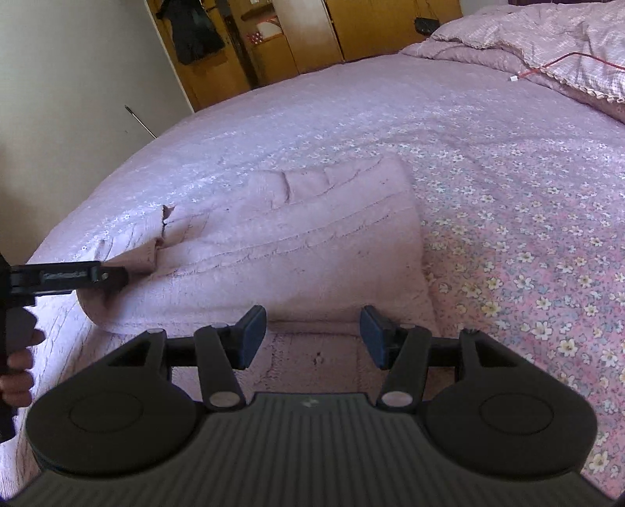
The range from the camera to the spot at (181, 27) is 221.6cm.
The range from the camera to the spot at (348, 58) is 223.1cm.
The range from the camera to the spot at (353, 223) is 23.2cm.
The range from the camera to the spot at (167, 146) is 82.6cm.
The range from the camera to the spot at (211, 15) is 223.1cm.
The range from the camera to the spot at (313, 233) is 23.8cm.
